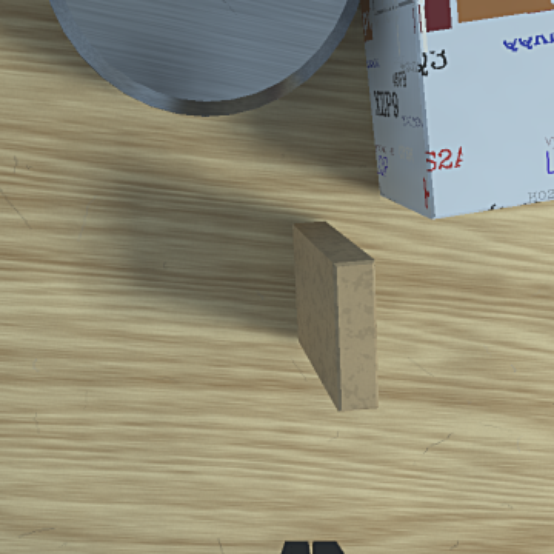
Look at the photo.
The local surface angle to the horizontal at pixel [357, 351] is 0°.
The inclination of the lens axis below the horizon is 75°.
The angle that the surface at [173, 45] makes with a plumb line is 90°.
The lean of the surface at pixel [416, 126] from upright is 1°.
